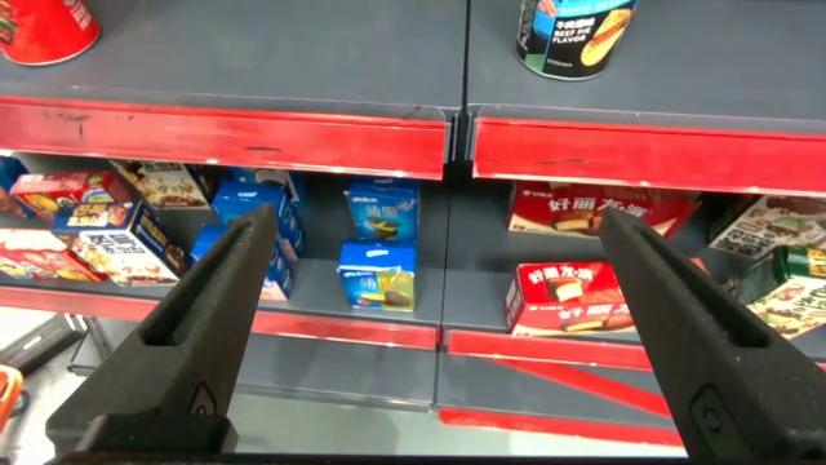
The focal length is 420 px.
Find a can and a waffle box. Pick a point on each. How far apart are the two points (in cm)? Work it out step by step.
Can: at (572, 30), depth ≈ 25.8 cm
Waffle box: at (558, 208), depth ≈ 67.2 cm
Offset in the image plane ≈ 16.1 cm
Depth offset = 67.2 - 25.8 = 41.4 cm
Straight-line distance = √(offset in the image plane² + depth offset²) = √(16.1² + 41.4²) = 44.4 cm
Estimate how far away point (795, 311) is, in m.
0.544
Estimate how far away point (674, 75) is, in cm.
28.5
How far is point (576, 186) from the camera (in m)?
0.627
